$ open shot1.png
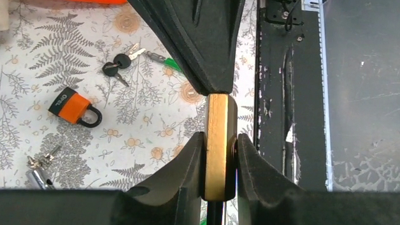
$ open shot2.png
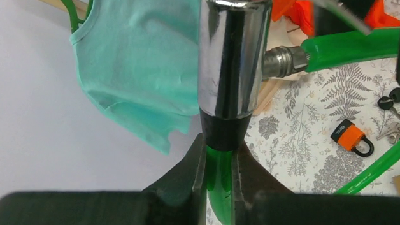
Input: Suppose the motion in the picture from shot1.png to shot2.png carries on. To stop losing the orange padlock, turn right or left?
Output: right
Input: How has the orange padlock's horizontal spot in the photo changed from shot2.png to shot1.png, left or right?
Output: left
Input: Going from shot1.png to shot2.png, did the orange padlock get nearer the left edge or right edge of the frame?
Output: right edge
